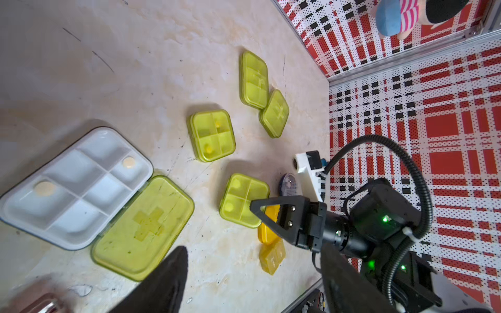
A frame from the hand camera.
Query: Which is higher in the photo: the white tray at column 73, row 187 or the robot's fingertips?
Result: the white tray at column 73, row 187
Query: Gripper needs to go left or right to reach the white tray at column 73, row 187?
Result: left
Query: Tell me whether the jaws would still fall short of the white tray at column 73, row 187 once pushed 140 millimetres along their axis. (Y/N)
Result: N
